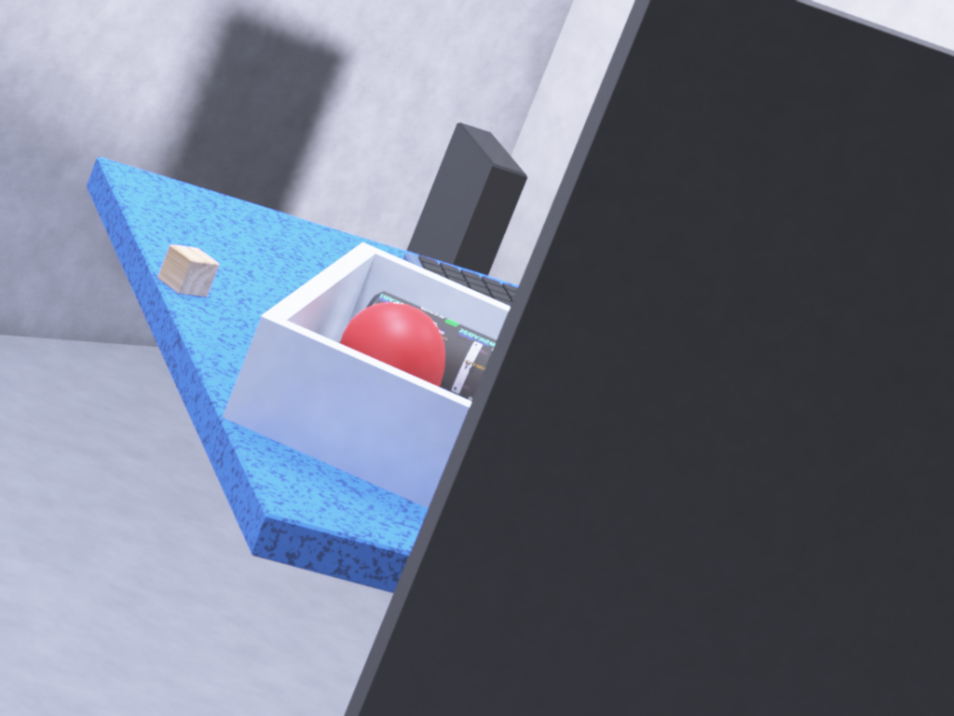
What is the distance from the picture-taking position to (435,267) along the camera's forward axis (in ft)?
9.054

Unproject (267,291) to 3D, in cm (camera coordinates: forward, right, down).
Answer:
(256.0, -16.0, -5.1)

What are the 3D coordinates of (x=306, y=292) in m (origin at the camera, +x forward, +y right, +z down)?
(2.305, -0.117, -0.045)

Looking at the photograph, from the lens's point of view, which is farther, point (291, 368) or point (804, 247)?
point (291, 368)

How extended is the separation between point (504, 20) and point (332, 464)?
3.500 meters

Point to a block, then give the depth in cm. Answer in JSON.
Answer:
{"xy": [188, 270], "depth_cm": 245.5}

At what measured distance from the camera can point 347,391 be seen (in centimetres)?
220.6

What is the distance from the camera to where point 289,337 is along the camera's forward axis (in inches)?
86.85

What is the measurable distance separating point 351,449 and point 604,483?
1.475 feet

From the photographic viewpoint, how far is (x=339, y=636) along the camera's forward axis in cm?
452.0

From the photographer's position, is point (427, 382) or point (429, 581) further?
point (427, 382)

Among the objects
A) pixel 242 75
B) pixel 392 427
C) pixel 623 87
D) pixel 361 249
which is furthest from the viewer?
pixel 242 75

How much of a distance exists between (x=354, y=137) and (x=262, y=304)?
3.030 metres

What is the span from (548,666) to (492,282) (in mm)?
993

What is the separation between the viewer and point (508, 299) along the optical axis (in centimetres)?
275.0

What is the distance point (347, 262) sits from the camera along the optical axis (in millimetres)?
2424

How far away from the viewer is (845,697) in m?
1.875

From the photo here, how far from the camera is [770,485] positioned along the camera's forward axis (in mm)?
1815
